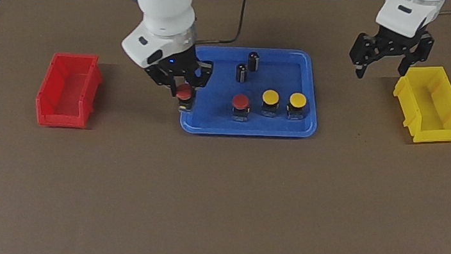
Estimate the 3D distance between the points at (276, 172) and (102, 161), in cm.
40.8
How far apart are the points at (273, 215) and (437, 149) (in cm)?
43.4
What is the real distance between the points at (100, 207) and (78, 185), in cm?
7.6
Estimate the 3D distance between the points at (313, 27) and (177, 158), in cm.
55.9
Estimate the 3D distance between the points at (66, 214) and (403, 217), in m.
0.731
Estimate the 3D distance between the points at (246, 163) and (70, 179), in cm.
40.3
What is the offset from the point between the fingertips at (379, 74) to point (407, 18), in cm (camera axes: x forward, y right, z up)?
-18.4, -2.1, 8.9
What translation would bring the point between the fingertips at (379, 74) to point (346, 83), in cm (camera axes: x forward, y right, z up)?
26.0, 0.3, -2.4
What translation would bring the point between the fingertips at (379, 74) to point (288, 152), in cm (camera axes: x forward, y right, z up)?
13.7, -16.9, -18.8
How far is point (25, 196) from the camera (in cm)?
87.0
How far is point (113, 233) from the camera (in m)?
0.829
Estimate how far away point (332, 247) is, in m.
0.820
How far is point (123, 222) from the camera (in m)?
0.843
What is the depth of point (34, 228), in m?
0.834
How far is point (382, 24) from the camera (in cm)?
63.7
